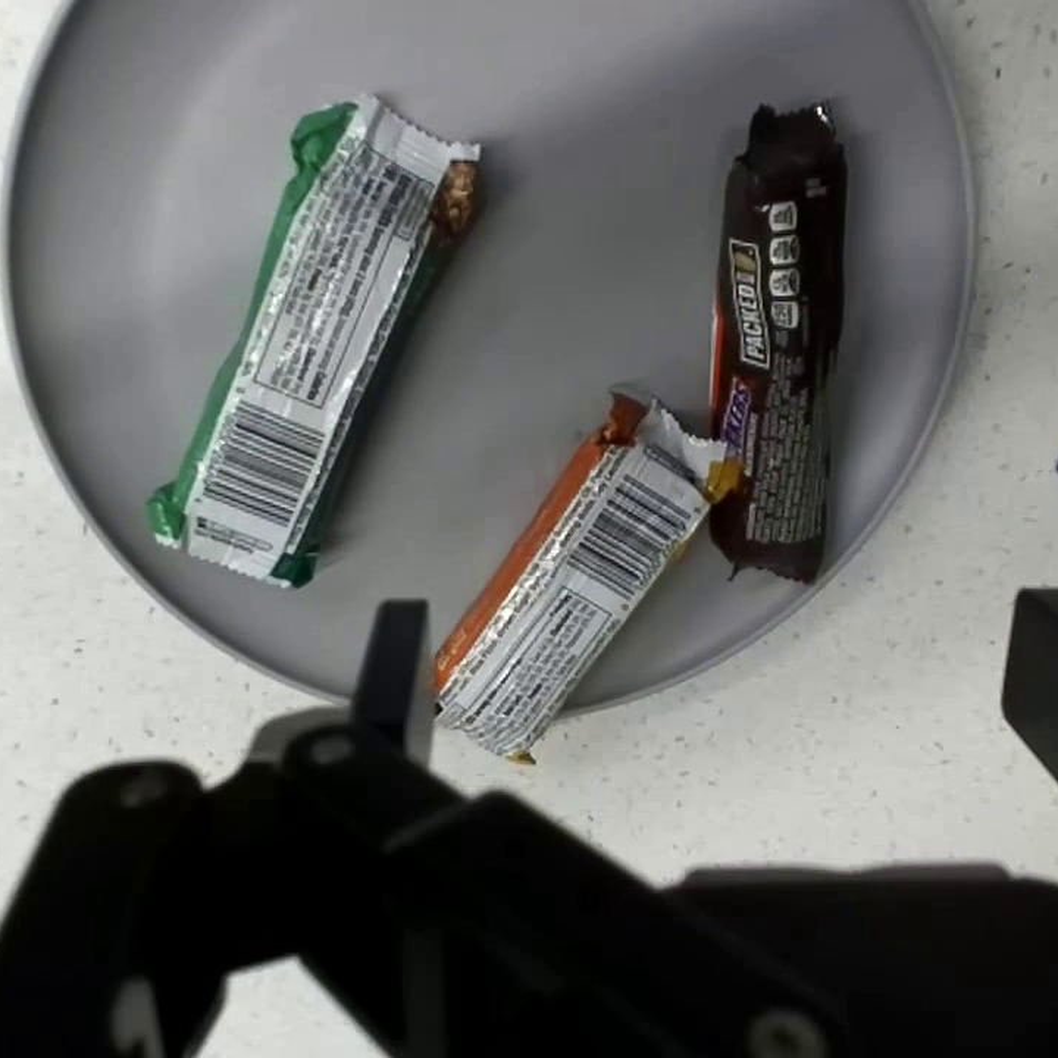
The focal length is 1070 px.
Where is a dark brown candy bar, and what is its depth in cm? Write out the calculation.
Pixel: (785, 188)
Endpoints: (761, 568), (791, 112)
Size in pixels = sqrt((791 - 761)^2 + (568 - 112)^2) = 457 px
Real size: about 12.8 cm
Distance = focal length * real size / size in pixels = 1070 * 12.8 / 457 = 30.0 cm
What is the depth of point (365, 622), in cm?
34.3
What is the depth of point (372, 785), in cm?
10.6
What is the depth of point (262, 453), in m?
0.293
